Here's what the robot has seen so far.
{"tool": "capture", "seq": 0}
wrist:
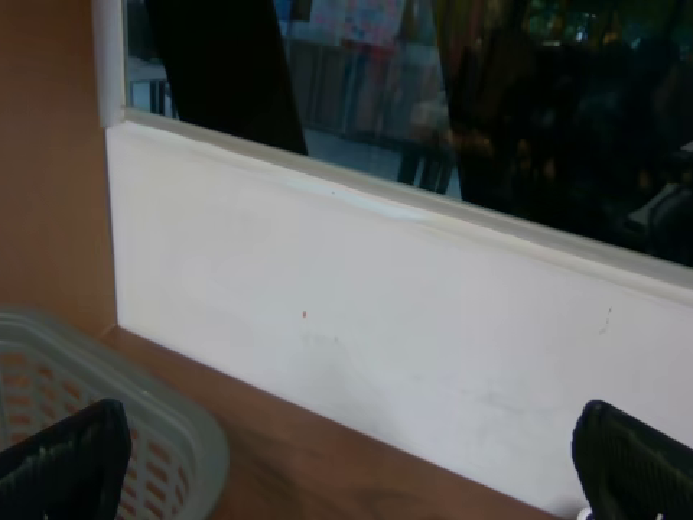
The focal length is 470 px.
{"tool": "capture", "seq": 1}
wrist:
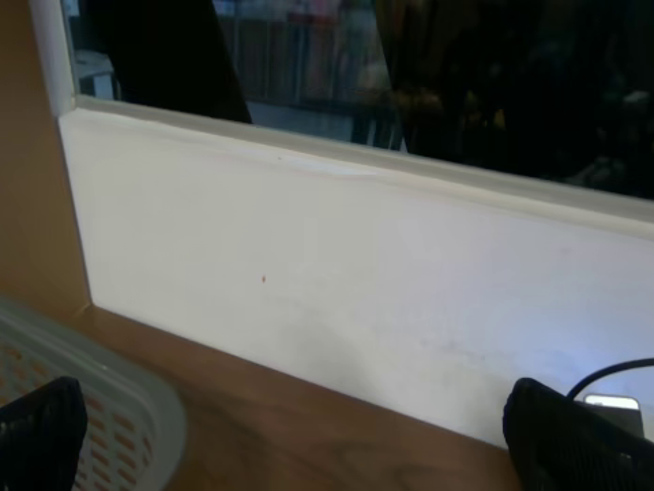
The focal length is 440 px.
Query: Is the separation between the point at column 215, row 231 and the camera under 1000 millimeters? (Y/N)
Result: Y
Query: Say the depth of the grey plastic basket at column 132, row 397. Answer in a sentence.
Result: Measured from the camera, the grey plastic basket at column 132, row 397 is 325 millimeters away.
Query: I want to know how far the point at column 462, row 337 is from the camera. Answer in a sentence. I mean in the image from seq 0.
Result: The distance between the lens and the point at column 462, row 337 is 599 millimeters.
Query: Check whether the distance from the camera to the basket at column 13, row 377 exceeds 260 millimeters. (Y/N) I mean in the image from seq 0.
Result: Y
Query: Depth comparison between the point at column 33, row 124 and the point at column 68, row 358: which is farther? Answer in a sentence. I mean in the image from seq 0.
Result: Out of the point at column 33, row 124 and the point at column 68, row 358, the one further from the camera is the point at column 33, row 124.
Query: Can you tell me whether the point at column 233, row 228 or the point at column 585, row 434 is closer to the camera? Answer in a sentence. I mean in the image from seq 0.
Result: Comparing the point at column 233, row 228 and the point at column 585, row 434, the smaller distance from the camera belongs to the point at column 585, row 434.
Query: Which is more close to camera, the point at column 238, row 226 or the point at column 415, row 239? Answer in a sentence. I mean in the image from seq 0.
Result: Between the point at column 415, row 239 and the point at column 238, row 226, the nearer to the camera turns out to be the point at column 415, row 239.
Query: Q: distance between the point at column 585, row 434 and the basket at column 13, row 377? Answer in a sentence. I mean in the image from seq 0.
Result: Going straight from the point at column 585, row 434 to the basket at column 13, row 377 covers 485 millimeters.
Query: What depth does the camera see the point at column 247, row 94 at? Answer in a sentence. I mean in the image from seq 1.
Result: The point at column 247, row 94 is at a depth of 587 millimeters.
